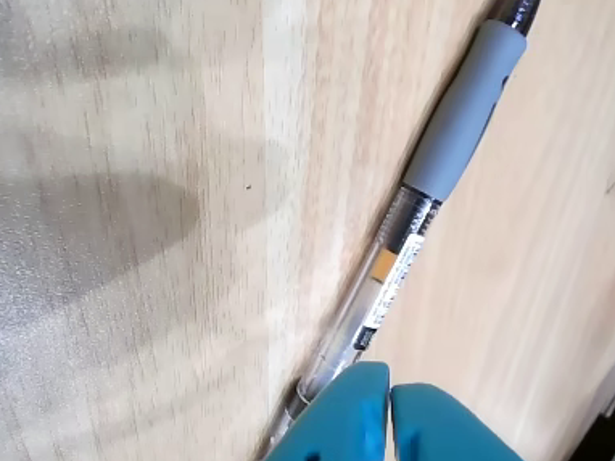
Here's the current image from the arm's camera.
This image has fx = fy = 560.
Tell me the distance from the viewpoint to the surface at column 375, row 305. Answer in centimetres. Roughly is fine. 32 cm
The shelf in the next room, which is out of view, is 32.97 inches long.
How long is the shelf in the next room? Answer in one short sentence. The shelf in the next room is 32.97 inches long.
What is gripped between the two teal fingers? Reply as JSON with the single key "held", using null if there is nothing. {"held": null}
How far from the camera would you say the surface at column 440, row 145 is, in centimetres? Roughly is fine. 31 cm
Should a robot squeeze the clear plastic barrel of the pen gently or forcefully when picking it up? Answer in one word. Gently
distance camera the surface at column 416, row 171
Answer in centimetres. Roughly is fine. 32 cm
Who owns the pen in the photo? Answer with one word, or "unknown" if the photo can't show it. Unknown
Need depth of the grey-grip pen at column 425, row 203 from the camera. Answer in centimetres. Roughly is fine. 32 cm
